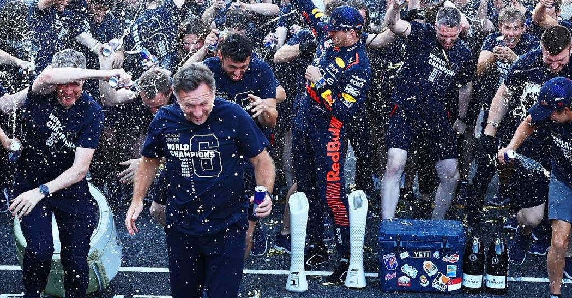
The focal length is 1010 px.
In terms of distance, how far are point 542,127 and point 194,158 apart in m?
3.19

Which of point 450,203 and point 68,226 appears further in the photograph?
point 450,203

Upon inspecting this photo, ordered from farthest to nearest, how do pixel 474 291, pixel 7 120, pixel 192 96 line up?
1. pixel 7 120
2. pixel 474 291
3. pixel 192 96

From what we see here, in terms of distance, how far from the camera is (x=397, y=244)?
25.9 ft

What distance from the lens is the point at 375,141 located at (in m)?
10.2

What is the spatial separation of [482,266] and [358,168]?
197cm

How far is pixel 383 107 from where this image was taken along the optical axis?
9934mm

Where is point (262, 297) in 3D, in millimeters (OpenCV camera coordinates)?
(-183, 1133, 7781)

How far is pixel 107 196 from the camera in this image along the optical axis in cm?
999

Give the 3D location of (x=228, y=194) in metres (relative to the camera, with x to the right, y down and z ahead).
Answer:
(-0.35, 0.27, 6.14)

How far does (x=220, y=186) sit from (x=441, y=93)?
3331mm

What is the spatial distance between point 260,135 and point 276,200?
3.70 metres

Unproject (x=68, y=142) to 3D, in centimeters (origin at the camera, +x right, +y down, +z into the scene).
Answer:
(-149, -4, 697)

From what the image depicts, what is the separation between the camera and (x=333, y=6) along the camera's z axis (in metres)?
8.93

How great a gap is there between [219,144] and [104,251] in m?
2.03

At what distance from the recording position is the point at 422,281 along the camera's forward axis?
7909 millimetres

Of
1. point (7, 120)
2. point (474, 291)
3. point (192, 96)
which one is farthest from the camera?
point (7, 120)

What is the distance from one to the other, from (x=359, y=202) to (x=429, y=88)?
135 centimetres

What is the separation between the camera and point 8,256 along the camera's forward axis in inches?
339

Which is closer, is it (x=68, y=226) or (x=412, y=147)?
(x=68, y=226)

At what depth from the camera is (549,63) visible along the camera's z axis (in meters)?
7.87

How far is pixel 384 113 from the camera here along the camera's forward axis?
394 inches
